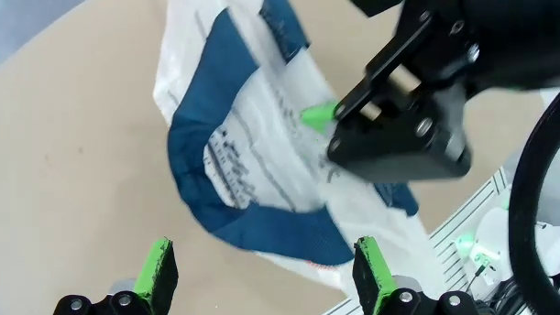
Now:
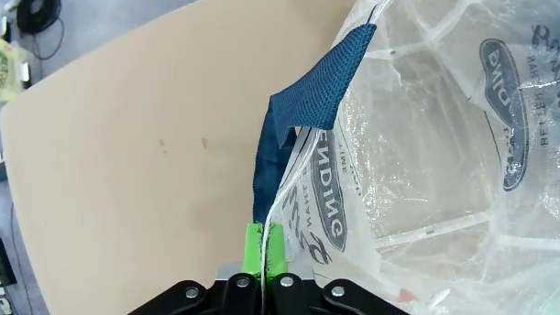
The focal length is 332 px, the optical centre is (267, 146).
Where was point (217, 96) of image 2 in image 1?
[82, 107]
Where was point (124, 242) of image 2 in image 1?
[39, 253]
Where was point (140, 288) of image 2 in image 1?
[64, 291]
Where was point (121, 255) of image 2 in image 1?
[40, 266]
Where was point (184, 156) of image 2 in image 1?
[66, 165]
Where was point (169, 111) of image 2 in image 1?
[45, 129]
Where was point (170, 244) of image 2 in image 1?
[75, 245]
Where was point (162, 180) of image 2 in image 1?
[54, 191]
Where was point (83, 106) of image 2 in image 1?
out of view
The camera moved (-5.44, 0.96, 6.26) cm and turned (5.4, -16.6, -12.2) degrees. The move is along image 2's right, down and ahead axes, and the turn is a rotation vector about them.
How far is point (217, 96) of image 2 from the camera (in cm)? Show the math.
Same point in image 1: (82, 107)
Lens distortion: too large to triangulate
Depth by eye ≈ 41.1 cm
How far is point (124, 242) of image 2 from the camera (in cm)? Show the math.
Same point in image 1: (39, 253)
Lens distortion: too large to triangulate
Depth by eye ≈ 41.7 cm
